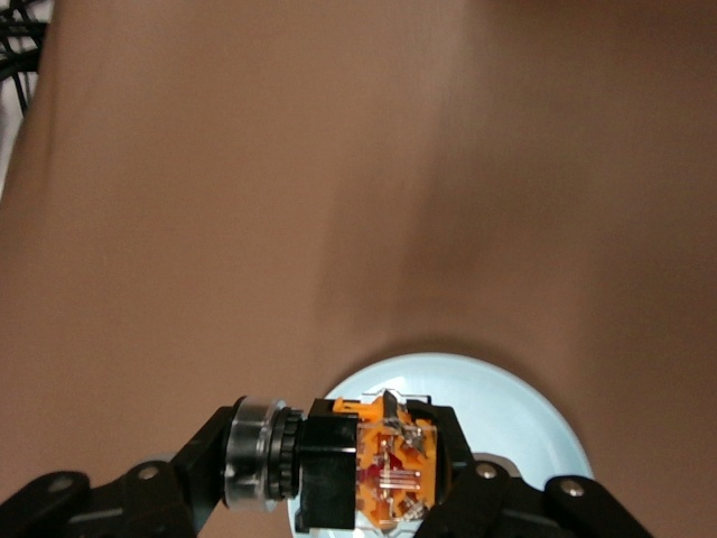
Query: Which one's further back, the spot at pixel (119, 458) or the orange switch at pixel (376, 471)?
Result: It's the spot at pixel (119, 458).
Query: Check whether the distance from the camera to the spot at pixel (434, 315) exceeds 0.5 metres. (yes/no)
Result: No
